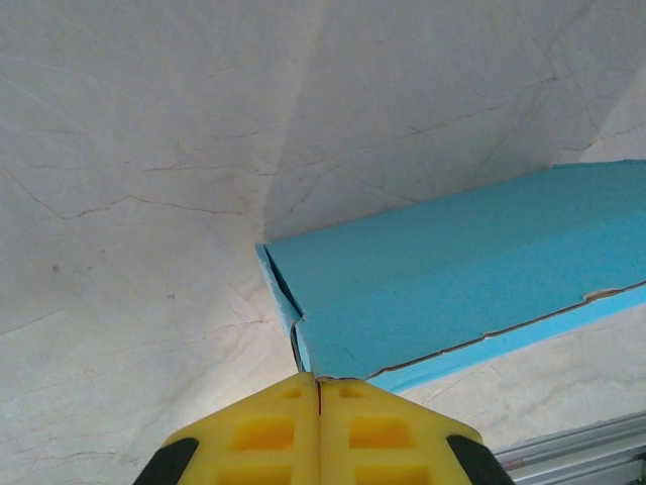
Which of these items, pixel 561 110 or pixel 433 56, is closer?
pixel 433 56

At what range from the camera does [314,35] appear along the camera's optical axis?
208mm

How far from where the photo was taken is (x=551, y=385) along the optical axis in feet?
1.028

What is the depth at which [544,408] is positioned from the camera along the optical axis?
318 mm

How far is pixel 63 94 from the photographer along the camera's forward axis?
0.621 feet

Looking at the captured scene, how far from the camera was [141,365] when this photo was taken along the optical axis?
23.3 centimetres

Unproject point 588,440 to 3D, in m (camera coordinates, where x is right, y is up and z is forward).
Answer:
(0.236, -0.170, 0.341)

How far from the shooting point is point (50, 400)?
22.6 cm

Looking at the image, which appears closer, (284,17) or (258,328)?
(284,17)

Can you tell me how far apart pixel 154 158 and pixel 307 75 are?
92 mm

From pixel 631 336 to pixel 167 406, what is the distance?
0.358 meters

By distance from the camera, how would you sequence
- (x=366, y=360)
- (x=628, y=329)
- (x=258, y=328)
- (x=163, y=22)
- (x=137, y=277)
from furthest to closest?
(x=628, y=329) > (x=258, y=328) > (x=137, y=277) > (x=163, y=22) > (x=366, y=360)

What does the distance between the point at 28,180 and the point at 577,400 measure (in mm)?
415

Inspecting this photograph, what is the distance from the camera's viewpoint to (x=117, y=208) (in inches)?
8.18

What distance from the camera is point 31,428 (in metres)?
0.227

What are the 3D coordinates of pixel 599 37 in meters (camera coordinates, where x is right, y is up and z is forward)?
(0.176, 0.129, 0.245)

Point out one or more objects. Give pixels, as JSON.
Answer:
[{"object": "box", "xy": [454, 273]}]

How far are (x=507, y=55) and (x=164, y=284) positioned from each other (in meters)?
0.242
